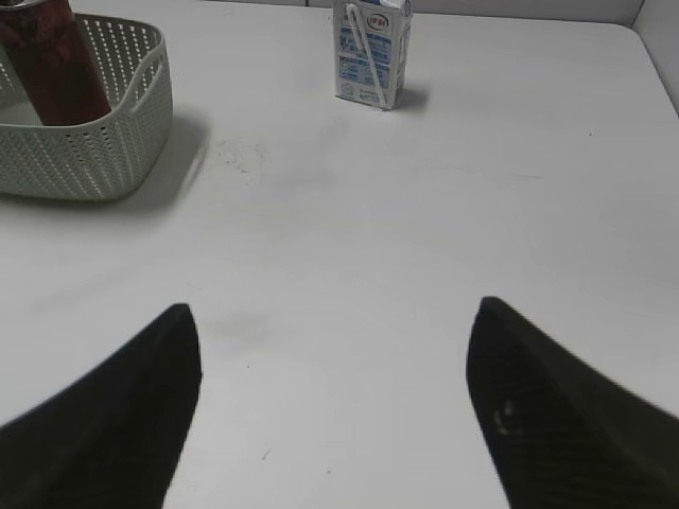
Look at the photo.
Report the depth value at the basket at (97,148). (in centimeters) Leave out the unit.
36.8
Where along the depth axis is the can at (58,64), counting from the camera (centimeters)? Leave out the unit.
37.3
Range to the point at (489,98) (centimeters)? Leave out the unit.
52.2
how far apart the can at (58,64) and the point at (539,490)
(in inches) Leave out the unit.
15.9
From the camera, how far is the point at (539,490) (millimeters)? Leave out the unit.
88
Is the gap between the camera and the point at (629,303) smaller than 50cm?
yep
